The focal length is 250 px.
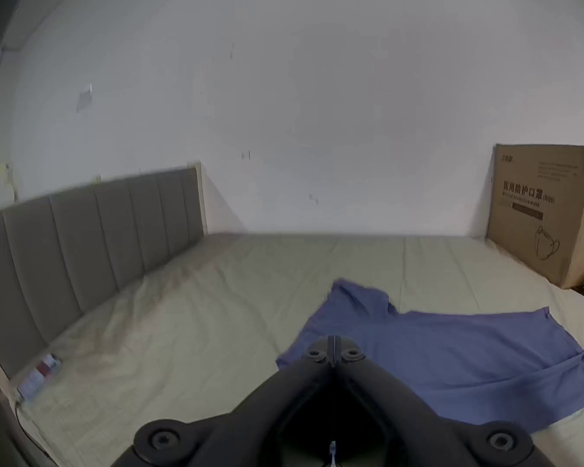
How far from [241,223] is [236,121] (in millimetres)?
515

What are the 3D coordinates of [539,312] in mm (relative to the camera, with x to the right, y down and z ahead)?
(637, 218, 396)

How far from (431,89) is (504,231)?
762 mm

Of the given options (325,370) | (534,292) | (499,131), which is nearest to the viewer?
(325,370)

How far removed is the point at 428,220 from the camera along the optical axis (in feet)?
3.546

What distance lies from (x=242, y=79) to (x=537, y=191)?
1415 millimetres

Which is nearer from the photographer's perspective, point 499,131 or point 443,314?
point 443,314

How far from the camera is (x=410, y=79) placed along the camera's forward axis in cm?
90.0

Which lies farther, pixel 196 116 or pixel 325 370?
pixel 196 116

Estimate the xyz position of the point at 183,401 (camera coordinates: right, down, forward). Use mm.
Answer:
(-192, 275, 330)

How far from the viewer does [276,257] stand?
92.3cm

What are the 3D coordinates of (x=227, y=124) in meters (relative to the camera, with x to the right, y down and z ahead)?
(-0.337, -0.538, 1.145)

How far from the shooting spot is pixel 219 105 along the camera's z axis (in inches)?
44.28

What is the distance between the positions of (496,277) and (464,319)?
0.328 meters

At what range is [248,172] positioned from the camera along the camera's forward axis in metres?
1.195

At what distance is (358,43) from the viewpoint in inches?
35.42

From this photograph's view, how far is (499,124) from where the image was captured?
2.767 ft

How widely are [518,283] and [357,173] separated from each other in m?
0.821

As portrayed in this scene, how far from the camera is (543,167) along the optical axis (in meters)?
0.567

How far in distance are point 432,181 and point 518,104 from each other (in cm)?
68.2

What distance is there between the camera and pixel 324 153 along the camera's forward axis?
1.096m

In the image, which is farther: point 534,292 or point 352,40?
point 352,40

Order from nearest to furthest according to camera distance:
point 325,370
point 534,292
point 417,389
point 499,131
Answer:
point 325,370
point 417,389
point 534,292
point 499,131
